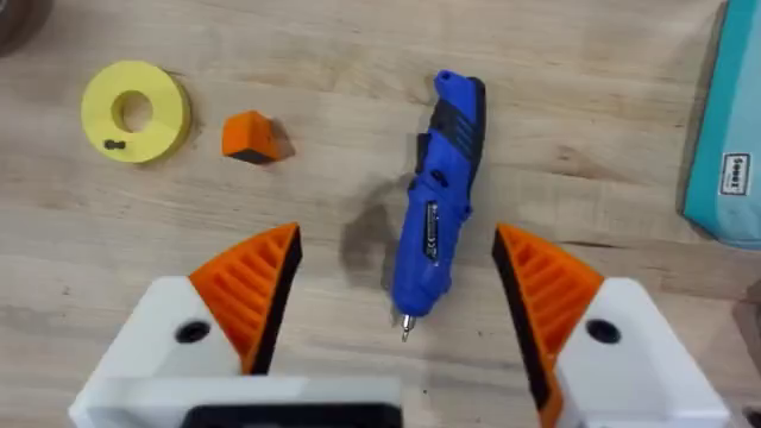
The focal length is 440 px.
What width must the gripper clear to close on the blue screwdriver (m)? Just the number.
0.053
Let me know the depth of the yellow disc. Give it in m. Just the number.
0.392
Whats the length of the blue screwdriver
Give it in m. Just the number.
0.202
Find the depth of the blue screwdriver. Give it in m. Just the number.
0.351
what's the real distance the blue screwdriver @ column 440, row 214 to the teal box @ column 727, row 131
Give it in m. Just the number.
0.246
